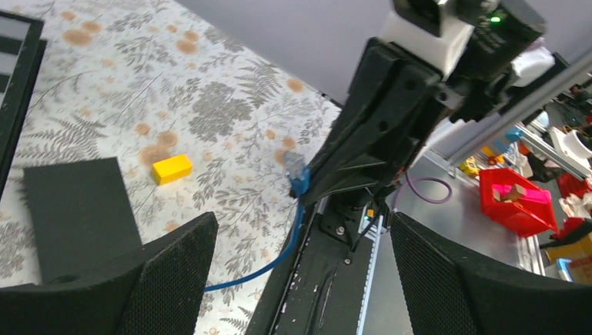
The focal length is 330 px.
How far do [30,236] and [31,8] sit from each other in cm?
41.2

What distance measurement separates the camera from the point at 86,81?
53.4cm

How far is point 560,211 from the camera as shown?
2.75 m

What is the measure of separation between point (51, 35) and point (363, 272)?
64.0 centimetres

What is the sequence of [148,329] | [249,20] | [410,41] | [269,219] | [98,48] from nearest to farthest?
[148,329] < [410,41] < [269,219] < [98,48] < [249,20]

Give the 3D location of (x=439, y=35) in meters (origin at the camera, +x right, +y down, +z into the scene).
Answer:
(0.091, -0.084, 0.207)

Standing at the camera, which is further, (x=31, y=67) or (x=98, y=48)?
(x=98, y=48)

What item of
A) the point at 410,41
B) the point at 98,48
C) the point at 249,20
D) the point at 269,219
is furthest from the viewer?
the point at 249,20

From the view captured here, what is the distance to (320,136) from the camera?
69.6 cm

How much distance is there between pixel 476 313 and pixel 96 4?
0.78 m

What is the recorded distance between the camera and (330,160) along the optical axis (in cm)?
23.6

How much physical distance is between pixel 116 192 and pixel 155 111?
0.584 feet

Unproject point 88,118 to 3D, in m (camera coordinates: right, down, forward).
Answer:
(-0.305, -0.071, 0.498)

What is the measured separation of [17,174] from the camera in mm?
417

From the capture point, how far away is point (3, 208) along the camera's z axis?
391 mm

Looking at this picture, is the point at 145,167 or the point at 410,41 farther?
the point at 145,167

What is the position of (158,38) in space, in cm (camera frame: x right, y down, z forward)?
(-26.6, -24.8, 65.2)

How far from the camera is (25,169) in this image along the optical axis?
0.40m

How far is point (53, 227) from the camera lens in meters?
0.38

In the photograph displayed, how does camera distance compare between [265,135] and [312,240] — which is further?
[265,135]

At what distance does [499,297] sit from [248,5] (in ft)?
2.66

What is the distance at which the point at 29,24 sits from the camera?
19.75 inches

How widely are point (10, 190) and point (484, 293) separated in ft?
1.67
